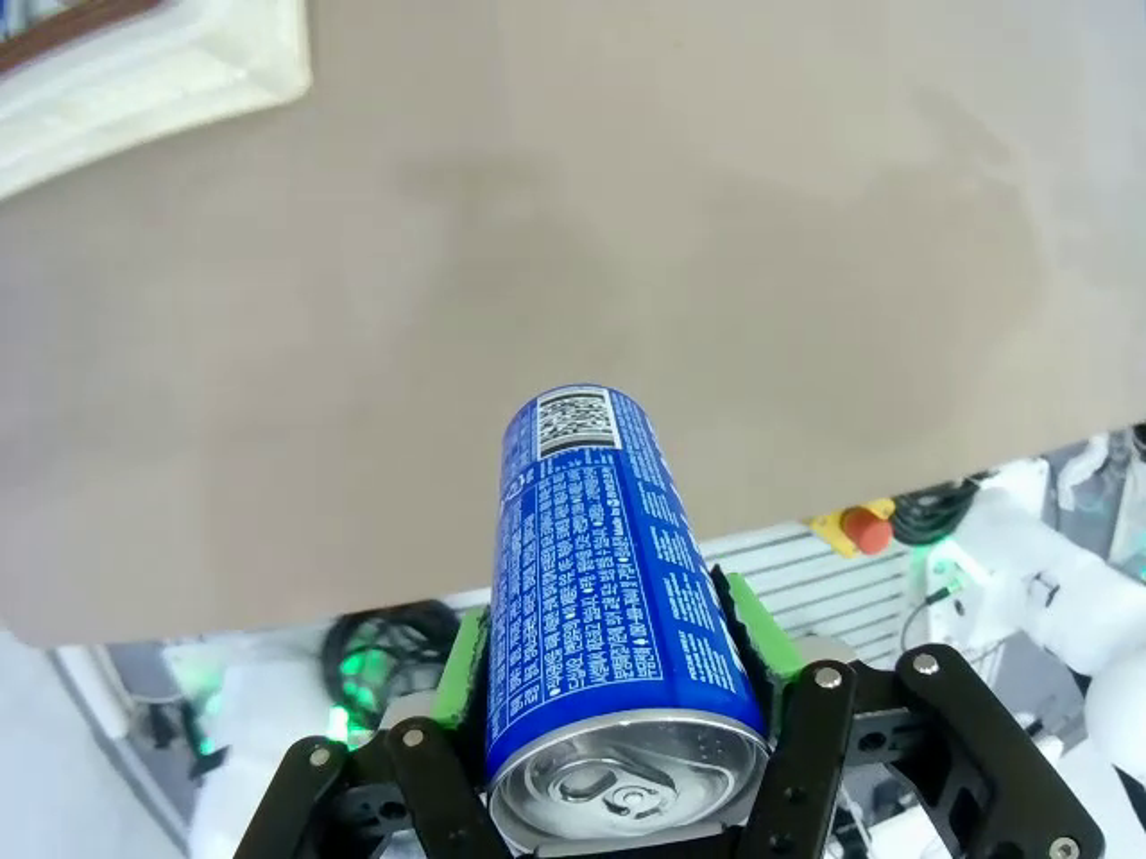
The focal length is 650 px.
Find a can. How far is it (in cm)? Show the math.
Position in the image: (604, 573)
Edges: (489, 618), (726, 618)
Size in the image = 726 − 489 = 237 px
True size ≈ 5.1 cm
Depth = focal length × true size / size in the image = 650 × 5.1 / 237 = 14.0 cm
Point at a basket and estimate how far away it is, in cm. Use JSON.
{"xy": [153, 68], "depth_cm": 29.1}
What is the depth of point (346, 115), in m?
0.333
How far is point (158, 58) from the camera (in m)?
0.289
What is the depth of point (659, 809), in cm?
10.7
